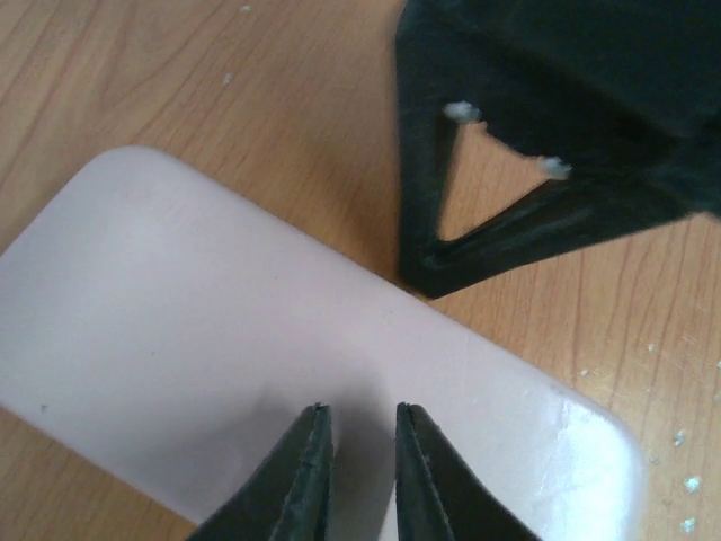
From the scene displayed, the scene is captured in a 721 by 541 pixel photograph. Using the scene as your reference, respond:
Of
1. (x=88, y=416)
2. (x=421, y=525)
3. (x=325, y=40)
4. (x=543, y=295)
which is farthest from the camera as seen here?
(x=325, y=40)

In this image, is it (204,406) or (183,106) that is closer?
(204,406)

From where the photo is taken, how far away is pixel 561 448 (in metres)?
0.104

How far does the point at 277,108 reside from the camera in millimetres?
162

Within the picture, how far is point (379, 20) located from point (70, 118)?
12.4cm

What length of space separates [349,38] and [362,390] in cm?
14.3

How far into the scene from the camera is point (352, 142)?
16.2 centimetres

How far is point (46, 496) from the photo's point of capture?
0.114 metres

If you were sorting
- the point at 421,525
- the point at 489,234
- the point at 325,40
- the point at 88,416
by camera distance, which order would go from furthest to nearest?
the point at 325,40 > the point at 489,234 > the point at 88,416 > the point at 421,525

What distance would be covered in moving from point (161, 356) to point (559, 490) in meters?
0.096

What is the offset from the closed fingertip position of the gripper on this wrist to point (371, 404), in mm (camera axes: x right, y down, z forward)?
(2, -5, 6)

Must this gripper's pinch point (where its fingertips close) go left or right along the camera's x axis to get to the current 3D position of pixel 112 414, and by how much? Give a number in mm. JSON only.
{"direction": "left", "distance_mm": 54}

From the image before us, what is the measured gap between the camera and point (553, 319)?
15.1 cm

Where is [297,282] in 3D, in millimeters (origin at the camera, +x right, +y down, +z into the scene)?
(-14, 3, 107)

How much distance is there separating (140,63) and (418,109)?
0.122 meters

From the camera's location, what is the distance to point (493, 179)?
165 millimetres

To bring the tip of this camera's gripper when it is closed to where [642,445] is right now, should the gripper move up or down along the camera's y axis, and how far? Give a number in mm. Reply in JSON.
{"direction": "down", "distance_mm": 21}

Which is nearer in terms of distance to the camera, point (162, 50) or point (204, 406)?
point (204, 406)

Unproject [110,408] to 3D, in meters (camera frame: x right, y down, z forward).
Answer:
(-0.053, 0.029, 0.094)

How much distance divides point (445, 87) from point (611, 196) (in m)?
0.037

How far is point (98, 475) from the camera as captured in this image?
117 mm

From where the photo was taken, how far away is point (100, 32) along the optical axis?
161 millimetres

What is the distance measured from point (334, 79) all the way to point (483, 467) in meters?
0.143

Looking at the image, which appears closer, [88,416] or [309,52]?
[88,416]

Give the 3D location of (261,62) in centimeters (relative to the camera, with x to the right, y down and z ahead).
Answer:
(-3.6, -8.0, 16.7)

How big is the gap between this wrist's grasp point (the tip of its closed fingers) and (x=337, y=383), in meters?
0.012

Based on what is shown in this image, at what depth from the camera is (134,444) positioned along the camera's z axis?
0.303 feet
